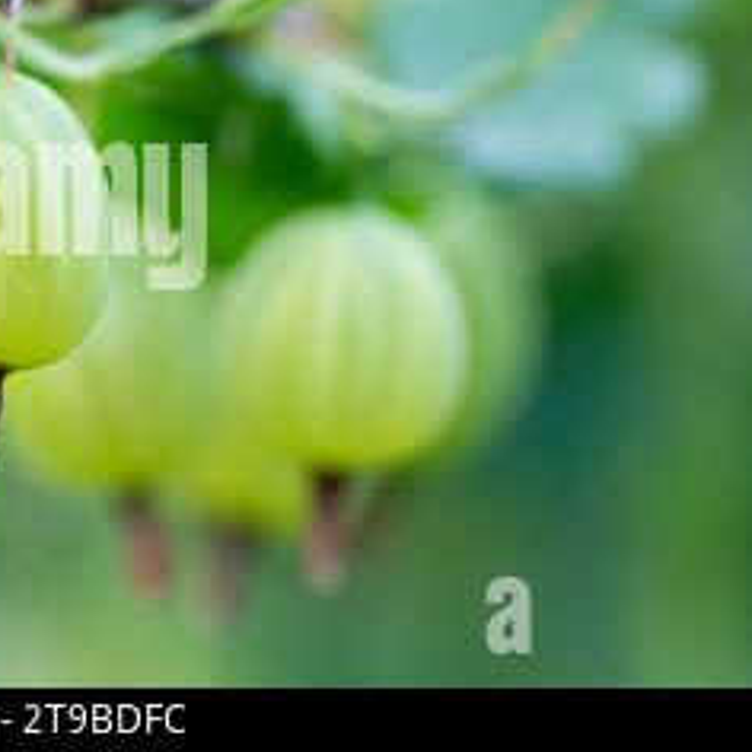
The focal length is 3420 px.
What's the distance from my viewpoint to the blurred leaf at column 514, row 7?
31.6 centimeters
